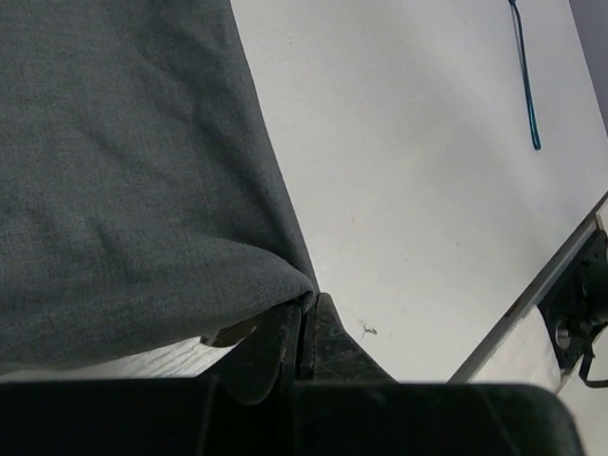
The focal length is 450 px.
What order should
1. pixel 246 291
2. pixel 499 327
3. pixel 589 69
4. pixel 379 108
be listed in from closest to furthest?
1. pixel 246 291
2. pixel 379 108
3. pixel 499 327
4. pixel 589 69

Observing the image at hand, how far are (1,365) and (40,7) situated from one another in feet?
0.431

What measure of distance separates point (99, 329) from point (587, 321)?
467 mm

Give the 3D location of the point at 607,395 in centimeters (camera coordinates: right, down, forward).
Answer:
(33.5, 18.5, 46.8)

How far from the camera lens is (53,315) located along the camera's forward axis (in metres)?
0.148

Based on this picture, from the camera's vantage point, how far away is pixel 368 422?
0.031 m

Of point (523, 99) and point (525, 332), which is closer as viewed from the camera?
point (525, 332)

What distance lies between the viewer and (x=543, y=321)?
1.312ft

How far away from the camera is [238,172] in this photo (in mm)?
194

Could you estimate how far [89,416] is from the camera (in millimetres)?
33

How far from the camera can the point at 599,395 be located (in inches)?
17.93

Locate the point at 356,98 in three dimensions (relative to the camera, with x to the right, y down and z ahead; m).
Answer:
(0.034, -0.083, 0.292)

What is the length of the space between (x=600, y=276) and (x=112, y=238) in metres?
0.453

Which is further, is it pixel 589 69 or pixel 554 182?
pixel 589 69

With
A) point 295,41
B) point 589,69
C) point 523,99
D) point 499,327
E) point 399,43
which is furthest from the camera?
point 589,69

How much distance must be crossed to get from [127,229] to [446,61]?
302mm

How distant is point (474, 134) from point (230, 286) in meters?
0.294

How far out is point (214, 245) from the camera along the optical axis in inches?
6.86

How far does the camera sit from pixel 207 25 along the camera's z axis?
20.0 cm

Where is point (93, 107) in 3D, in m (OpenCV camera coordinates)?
(-0.083, -0.047, 0.182)

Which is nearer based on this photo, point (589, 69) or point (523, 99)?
point (523, 99)

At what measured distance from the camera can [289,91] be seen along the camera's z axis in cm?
25.8

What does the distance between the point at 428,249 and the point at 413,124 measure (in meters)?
0.092
